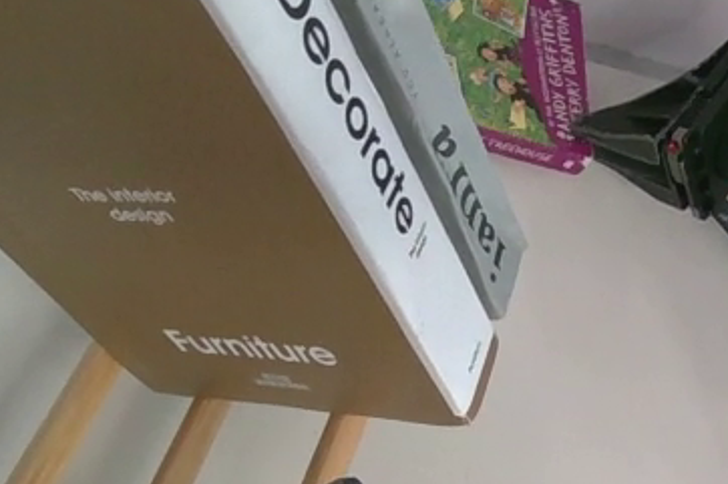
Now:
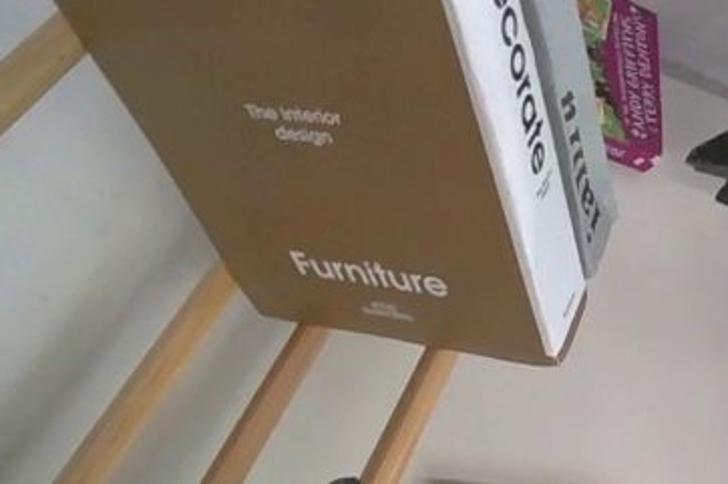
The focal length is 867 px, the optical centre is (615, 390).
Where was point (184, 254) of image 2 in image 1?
[61, 334]
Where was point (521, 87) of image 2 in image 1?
[367, 144]
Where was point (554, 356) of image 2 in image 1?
[463, 415]
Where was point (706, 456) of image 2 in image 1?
[667, 469]
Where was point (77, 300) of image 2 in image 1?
out of view
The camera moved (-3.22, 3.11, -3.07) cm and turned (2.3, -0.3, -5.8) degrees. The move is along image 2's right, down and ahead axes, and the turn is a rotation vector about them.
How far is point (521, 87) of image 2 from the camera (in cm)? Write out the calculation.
In image 1: (367, 144)
Lens distortion: small
Without the rotation = (367, 144) rotated by (-2.3, 0.3, 5.8) degrees = (399, 158)
Shift in x = 399 − 521 = -122 px
Pixels from centre = 399 − 615 = -216 px
Depth = (focal length × move right − pixels from centre × move ahead) ÷ shift = (867 × (-3.22) − (-216) × (-3.07)) ÷ (-122) = (-2791.74 − 663.12) ÷ (-122) = -3454.86 ÷ (-122) = 28.3 cm
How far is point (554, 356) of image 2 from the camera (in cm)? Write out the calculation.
In image 1: (463, 415)
Lens distortion: small
Without the rotation = (463, 415) rotated by (-2.3, 0.3, 5.8) degrees = (464, 435)
Shift in x = 464 − 554 = -90 px
Pixels from centre = 464 − 615 = -151 px
Depth = (focal length × move right − pixels from centre × move ahead) ÷ shift = (867 × (-3.22) − (-151) × (-3.07)) ÷ (-90) = (-2791.74 − 463.57) ÷ (-90) = -3255.31 ÷ (-90) = 36.2 cm
